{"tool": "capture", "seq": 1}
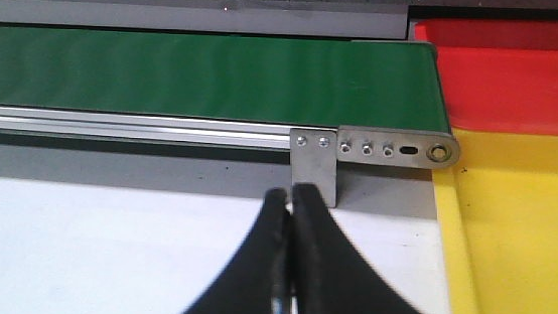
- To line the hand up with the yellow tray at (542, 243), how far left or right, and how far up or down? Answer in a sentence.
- The planar move that aligns the end effector with the yellow tray at (542, 243) is 164 millimeters right and 140 millimeters down.
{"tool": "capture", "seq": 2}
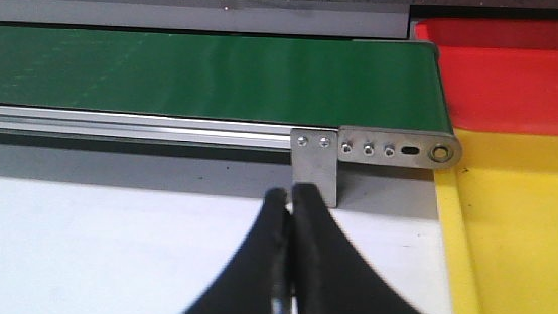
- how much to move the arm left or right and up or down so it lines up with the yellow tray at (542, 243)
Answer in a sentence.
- In the plane at right angles to the fingers, the tool must move to align with the yellow tray at (542, 243) by 164 millimeters right and 140 millimeters down.
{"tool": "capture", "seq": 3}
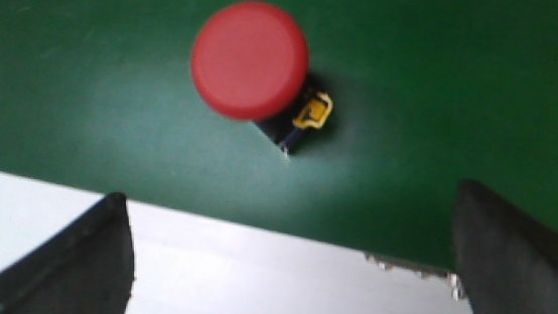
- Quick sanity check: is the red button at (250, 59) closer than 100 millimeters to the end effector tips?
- Yes
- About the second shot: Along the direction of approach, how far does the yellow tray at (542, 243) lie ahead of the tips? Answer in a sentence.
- The fingertips would draw even with the yellow tray at (542, 243) after a forward move of 177 millimeters.
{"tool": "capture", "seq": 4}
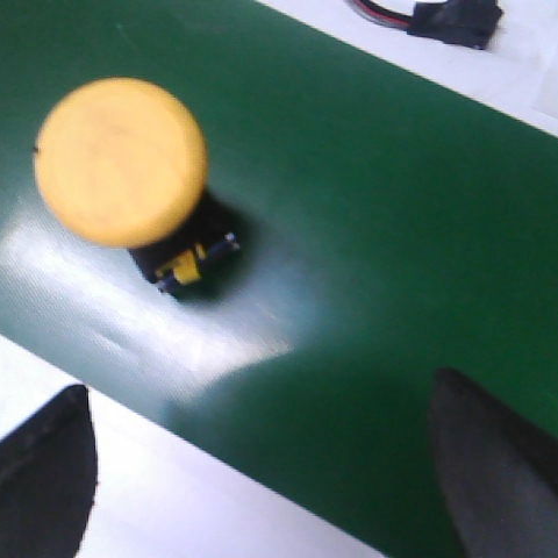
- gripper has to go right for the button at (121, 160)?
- No
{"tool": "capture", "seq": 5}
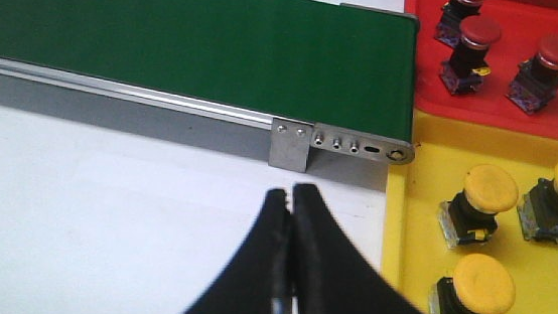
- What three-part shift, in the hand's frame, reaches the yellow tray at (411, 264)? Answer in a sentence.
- For the jaws to reach the yellow tray at (411, 264), they need to travel 93 millimeters right, 194 millimeters down and 221 millimeters forward.
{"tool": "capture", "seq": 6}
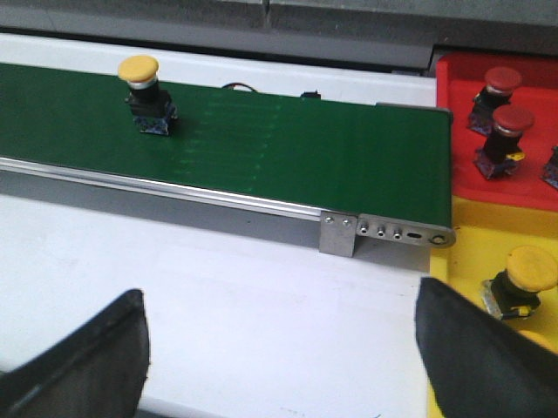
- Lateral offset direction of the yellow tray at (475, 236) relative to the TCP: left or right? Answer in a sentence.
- The lateral correction needed for the yellow tray at (475, 236) is to the right.
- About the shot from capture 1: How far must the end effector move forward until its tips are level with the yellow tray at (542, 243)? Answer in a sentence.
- Along where the gripper points, the separation between its tips and the yellow tray at (542, 243) is 177 millimeters.
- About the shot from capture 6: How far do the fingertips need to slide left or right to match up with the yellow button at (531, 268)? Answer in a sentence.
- The left/right displacement of the yellow button at (531, 268) relative to the tool tip is 186 millimeters right.
